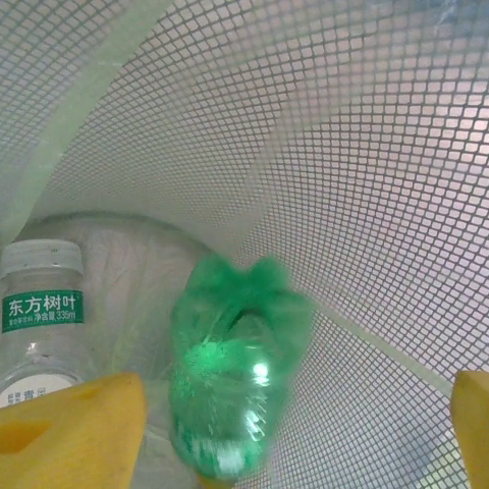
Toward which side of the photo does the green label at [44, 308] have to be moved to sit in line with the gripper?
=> right
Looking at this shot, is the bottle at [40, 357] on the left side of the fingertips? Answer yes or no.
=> Yes
